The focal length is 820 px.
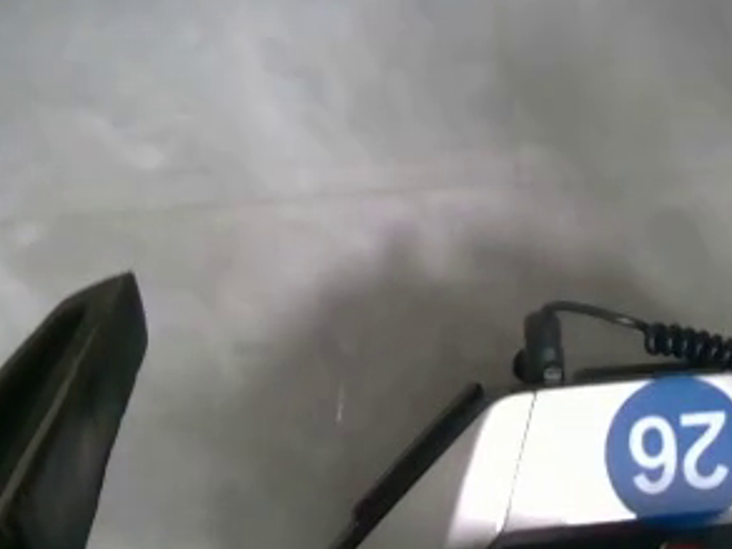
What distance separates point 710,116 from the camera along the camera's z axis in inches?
31.40

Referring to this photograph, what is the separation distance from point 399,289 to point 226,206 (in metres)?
0.175

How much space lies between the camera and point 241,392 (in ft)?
2.460

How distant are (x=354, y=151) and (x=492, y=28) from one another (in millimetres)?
175

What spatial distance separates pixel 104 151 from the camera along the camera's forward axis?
75.9 centimetres

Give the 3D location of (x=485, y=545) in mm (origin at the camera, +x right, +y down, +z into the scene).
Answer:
(75, 172, 506)

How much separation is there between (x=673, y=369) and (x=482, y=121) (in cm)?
33.7

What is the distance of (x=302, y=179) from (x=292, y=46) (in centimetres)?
12.2

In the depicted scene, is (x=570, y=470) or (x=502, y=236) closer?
(x=570, y=470)

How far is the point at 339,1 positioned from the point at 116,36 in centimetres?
20.4

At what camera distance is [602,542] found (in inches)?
20.14

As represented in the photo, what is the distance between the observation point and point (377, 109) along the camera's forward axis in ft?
2.543

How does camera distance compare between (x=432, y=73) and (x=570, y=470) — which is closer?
(x=570, y=470)

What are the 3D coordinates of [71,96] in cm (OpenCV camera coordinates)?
(-26.6, -15.9, 75.8)

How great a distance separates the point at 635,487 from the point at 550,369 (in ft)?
0.309

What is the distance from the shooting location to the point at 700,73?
798 millimetres

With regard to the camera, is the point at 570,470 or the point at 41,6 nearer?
the point at 570,470

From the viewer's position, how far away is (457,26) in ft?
2.567

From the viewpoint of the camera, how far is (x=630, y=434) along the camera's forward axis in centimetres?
51.7

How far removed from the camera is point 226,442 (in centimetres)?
74.6

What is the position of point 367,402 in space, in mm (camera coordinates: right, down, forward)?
(0, 119, 756)
